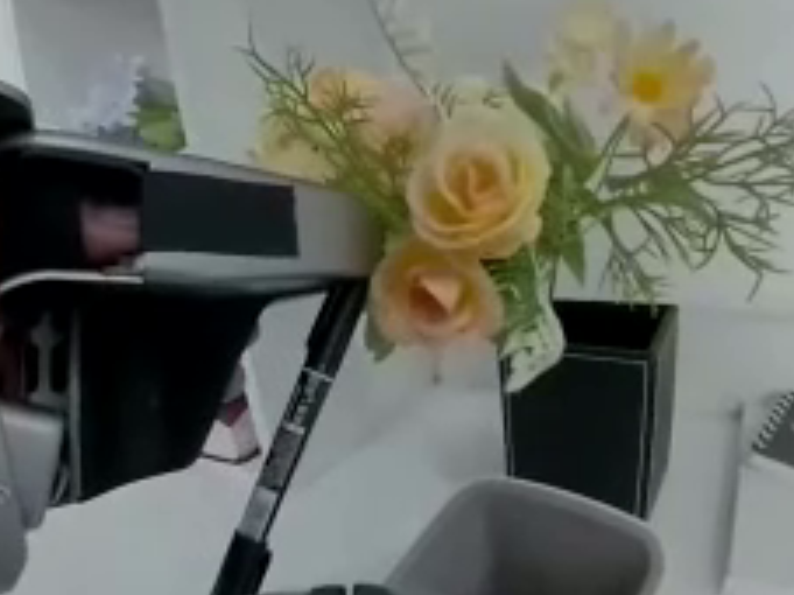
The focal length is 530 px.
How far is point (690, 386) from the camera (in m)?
0.39
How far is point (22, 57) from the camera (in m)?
0.44
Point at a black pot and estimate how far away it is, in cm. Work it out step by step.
Pixel: (592, 421)
Opposite edges: (504, 403), (669, 412)
Size in pixels = √((669 − 504)² + (412 − 403)²) = 165 px
Real size ≈ 9.0 cm
Depth = focal length × real size / size in pixels = 530 × 9.0 / 165 = 28.9 cm
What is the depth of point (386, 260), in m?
0.16
